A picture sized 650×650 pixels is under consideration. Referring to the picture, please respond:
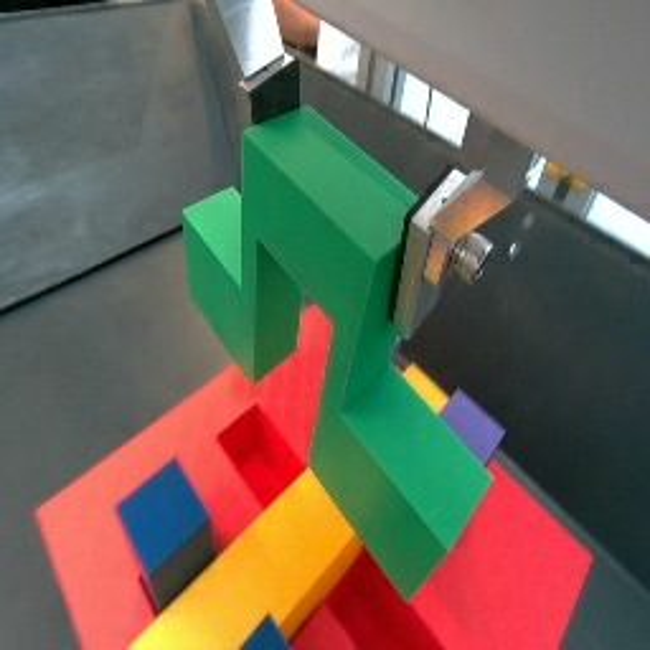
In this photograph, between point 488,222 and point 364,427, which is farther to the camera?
point 488,222

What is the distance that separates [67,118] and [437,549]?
47.2 cm

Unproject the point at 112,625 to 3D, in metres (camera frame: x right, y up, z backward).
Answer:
(-0.100, -0.111, -0.192)

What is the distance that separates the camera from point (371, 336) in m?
0.131

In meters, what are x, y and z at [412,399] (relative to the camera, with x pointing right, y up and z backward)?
(0.037, -0.022, -0.153)

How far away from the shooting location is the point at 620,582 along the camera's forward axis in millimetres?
281

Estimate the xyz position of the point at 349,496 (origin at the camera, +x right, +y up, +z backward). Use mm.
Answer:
(12, -52, -158)

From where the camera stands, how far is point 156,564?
0.157m

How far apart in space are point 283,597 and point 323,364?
0.465ft

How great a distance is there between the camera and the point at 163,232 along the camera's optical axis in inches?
17.94

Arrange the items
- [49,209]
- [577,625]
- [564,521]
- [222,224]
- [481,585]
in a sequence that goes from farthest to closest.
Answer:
[49,209], [564,521], [577,625], [481,585], [222,224]

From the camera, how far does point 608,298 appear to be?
26.6cm

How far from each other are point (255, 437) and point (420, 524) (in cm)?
18.1

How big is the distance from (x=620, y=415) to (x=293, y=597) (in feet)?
0.802

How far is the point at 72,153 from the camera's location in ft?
1.359

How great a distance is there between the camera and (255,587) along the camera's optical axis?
18.1cm

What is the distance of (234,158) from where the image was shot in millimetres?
509

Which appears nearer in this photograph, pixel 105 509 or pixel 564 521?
pixel 105 509

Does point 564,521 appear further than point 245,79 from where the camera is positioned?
Yes

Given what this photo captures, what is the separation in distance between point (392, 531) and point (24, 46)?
0.497 meters

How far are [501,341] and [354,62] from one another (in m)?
0.276

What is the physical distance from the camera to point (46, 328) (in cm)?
36.7

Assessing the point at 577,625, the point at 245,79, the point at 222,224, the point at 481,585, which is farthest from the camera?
the point at 577,625
